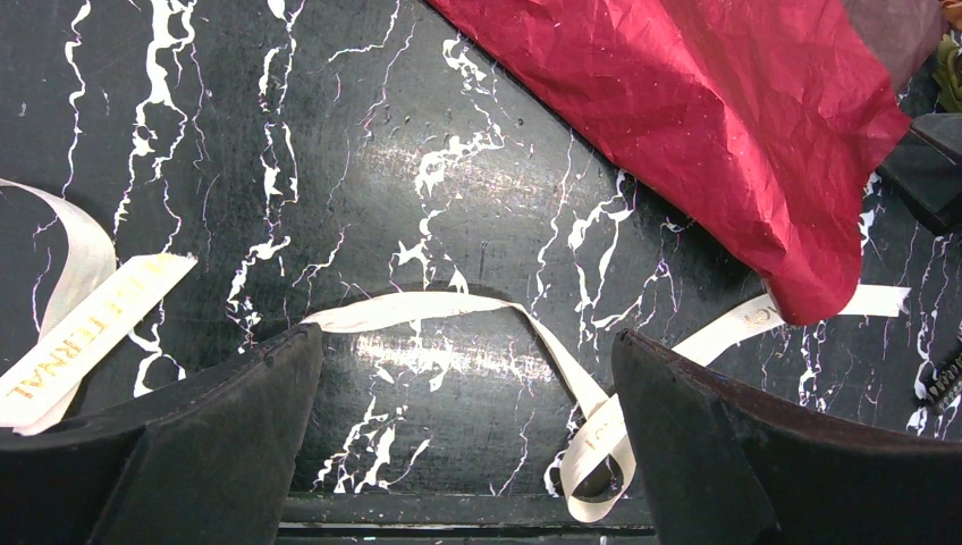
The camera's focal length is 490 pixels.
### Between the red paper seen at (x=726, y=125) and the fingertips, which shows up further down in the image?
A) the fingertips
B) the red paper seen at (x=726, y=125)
A)

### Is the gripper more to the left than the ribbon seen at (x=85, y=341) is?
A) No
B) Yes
A)

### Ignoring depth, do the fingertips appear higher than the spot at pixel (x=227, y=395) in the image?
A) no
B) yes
B)

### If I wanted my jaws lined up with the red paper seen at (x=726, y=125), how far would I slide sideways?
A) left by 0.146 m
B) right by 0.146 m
B)

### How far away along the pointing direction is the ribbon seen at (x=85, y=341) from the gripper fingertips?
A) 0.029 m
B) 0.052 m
B)

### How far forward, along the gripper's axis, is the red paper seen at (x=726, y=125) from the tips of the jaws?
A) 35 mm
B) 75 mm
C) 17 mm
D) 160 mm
D)

